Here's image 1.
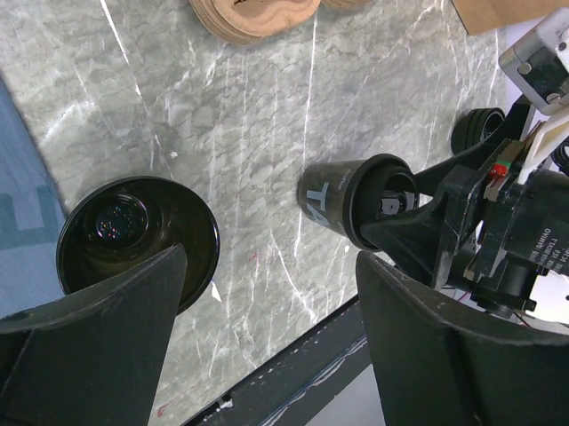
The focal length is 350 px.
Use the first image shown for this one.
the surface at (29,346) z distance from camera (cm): 6
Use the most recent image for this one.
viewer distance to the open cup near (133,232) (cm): 28
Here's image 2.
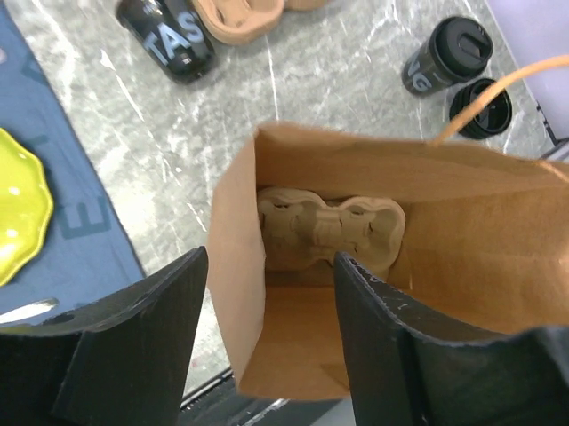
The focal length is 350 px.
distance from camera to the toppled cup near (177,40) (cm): 39
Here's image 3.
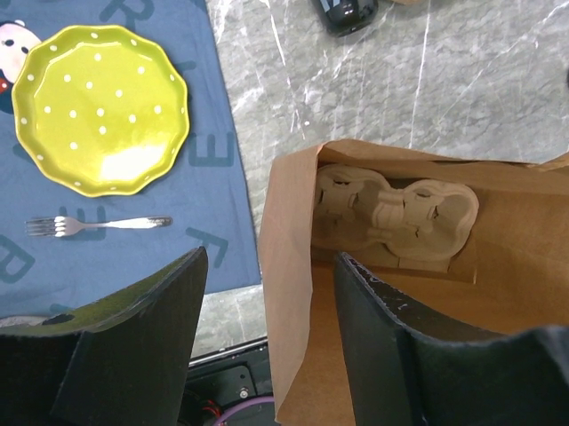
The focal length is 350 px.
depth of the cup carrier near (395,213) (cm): 41
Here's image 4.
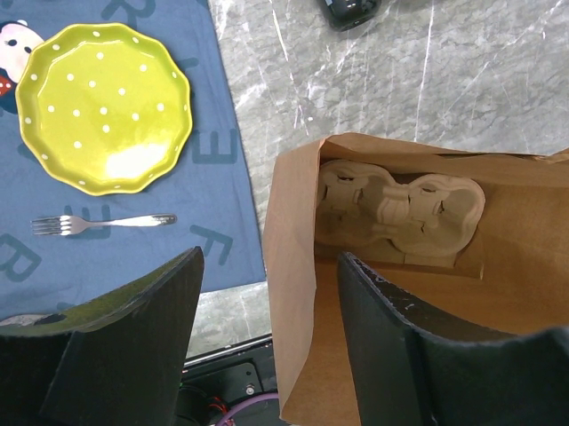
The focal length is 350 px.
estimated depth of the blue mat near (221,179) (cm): 43
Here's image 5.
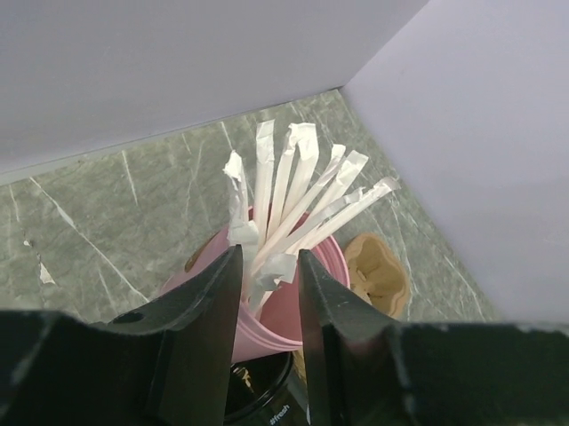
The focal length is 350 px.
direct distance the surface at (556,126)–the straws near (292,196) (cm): 55
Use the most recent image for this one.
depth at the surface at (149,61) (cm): 30
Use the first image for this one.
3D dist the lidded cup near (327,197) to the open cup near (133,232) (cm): 17
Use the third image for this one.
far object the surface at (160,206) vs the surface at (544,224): surface at (160,206)
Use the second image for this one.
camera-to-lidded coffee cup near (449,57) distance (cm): 44
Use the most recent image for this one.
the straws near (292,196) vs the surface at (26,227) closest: straws near (292,196)
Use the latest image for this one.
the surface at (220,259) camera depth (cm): 13
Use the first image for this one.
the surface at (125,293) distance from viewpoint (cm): 10
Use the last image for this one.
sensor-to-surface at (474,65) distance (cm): 59
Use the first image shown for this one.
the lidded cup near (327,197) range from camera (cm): 32
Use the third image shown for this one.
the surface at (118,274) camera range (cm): 43
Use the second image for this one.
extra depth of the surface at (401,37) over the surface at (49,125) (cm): 13
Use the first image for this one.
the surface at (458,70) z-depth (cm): 51
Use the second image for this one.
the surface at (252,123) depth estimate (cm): 48
